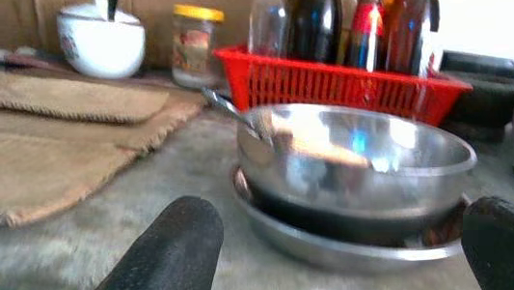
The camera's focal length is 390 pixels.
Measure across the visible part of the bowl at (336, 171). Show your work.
True size ≈ 13.3 cm
Opposite edges: (238, 155), (462, 193)
Apparent size = √((462 - 238)² + (193 - 155)²) = 227 px
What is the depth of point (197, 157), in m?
0.354
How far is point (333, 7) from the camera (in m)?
0.480
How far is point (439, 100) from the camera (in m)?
0.465
